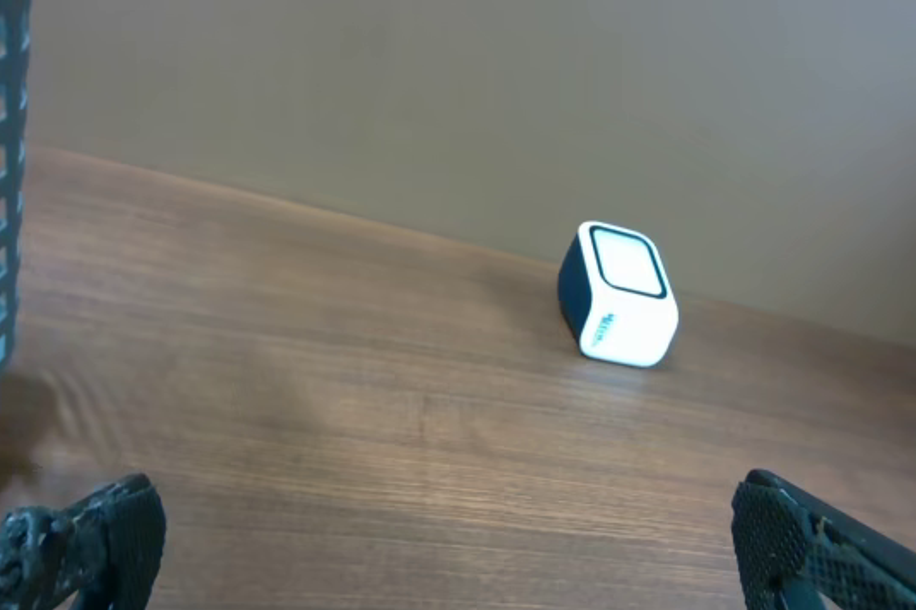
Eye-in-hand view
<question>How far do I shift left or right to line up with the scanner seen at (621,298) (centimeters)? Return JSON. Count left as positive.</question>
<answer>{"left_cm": -15}</answer>
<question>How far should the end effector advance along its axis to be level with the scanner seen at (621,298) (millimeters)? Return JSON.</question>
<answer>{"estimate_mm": 372}</answer>
